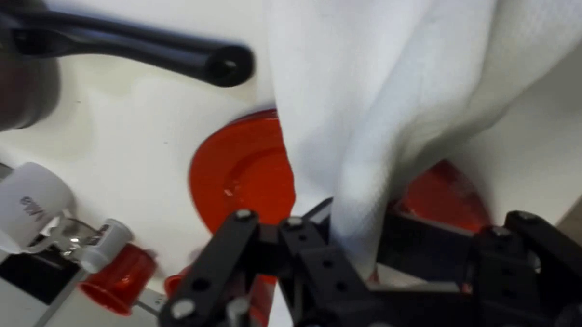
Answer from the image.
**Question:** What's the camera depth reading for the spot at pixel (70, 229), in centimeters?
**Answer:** 56.8cm

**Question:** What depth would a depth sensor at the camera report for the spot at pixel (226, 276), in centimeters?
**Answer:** 9.6cm

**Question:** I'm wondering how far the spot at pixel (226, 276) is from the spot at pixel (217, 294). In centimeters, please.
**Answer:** 0.7cm

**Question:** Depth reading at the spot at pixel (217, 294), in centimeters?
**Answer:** 8.9cm

